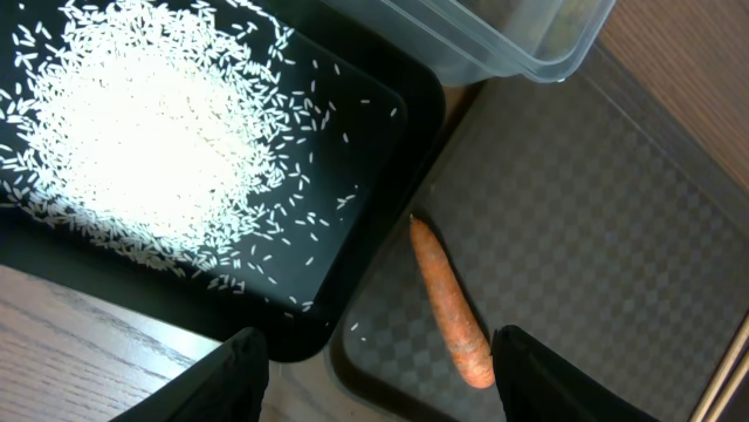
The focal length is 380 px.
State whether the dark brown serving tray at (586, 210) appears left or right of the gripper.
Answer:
I'd say right.
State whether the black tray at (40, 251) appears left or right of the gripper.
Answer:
I'd say left.
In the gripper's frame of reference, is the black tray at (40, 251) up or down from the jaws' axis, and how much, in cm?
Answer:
Go 3.7 cm down.
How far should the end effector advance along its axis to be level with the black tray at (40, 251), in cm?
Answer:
Still 10.2 cm.
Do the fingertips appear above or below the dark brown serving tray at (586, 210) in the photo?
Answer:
The fingertips appear below the dark brown serving tray at (586, 210) in the photo.
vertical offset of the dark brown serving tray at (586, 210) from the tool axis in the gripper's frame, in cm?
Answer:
Move 5.8 cm down.
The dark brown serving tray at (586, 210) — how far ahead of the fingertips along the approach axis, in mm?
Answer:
197 mm more.
